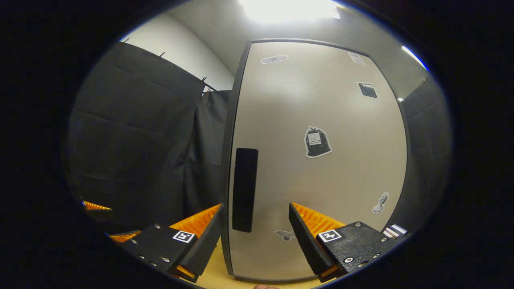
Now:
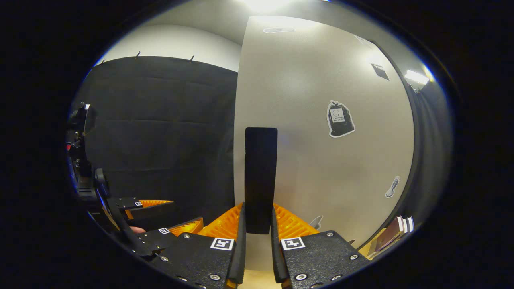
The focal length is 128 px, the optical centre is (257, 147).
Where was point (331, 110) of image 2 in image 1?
[308, 135]
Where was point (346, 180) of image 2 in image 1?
[320, 194]
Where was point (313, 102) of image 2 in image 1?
[293, 124]
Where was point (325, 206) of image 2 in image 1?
hidden
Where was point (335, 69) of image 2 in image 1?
[317, 95]
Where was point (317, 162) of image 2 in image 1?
[293, 180]
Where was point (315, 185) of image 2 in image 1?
[292, 201]
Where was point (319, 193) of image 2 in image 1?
hidden
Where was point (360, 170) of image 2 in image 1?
[332, 185]
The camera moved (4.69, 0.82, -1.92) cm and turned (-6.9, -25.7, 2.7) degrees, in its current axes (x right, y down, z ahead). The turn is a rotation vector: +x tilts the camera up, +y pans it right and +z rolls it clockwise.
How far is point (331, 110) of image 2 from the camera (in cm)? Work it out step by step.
Same point in image 1: (308, 135)
Lens distortion: too large to triangulate
Depth ~ 14.2 cm
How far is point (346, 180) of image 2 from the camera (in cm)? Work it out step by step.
Same point in image 1: (320, 194)
Lens distortion: too large to triangulate
Depth ~ 13.4 cm
